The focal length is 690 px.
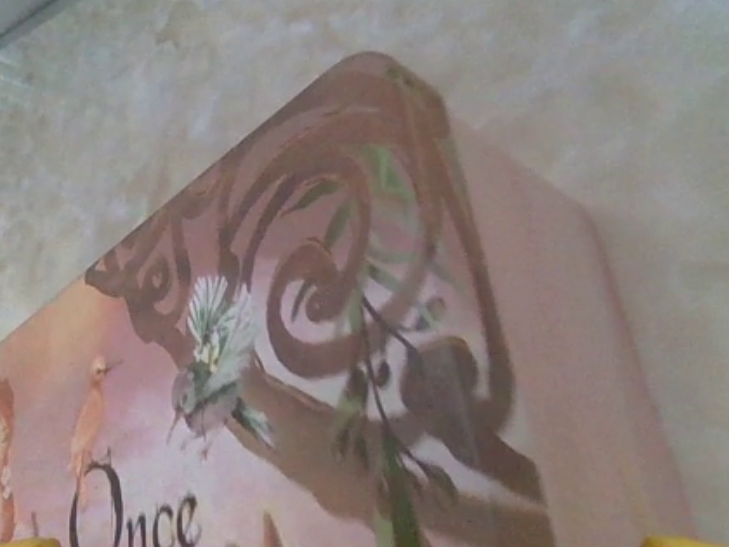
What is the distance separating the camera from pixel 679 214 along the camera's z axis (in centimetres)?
16.9

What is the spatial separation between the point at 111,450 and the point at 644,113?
0.521 feet

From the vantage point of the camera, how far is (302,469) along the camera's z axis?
114 millimetres

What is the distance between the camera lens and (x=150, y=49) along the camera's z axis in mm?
390

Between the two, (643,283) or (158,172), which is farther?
(158,172)

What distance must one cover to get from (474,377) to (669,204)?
0.328ft

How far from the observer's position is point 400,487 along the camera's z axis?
100 mm

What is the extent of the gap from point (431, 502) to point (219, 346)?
6.0 centimetres

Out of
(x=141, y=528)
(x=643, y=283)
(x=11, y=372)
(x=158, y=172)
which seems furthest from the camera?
(x=158, y=172)

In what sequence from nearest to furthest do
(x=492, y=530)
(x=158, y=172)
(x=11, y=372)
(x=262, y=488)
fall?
(x=492, y=530), (x=262, y=488), (x=11, y=372), (x=158, y=172)

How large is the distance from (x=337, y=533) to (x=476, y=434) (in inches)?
1.16

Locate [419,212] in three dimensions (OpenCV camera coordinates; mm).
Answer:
(9, -10, 111)

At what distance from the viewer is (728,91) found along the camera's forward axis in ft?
0.554

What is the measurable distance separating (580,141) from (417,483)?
0.127 m

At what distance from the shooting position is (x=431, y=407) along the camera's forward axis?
100 mm

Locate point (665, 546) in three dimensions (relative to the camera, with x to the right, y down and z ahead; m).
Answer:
(0.038, 0.035, 0.085)

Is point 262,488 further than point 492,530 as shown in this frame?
Yes

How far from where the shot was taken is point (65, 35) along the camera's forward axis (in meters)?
0.490

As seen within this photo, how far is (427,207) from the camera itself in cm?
11.0

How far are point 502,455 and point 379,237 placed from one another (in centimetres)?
4.1

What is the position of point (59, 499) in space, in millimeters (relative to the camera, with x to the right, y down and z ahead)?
(-79, 59, 171)

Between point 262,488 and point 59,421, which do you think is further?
point 59,421

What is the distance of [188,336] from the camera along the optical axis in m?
0.147
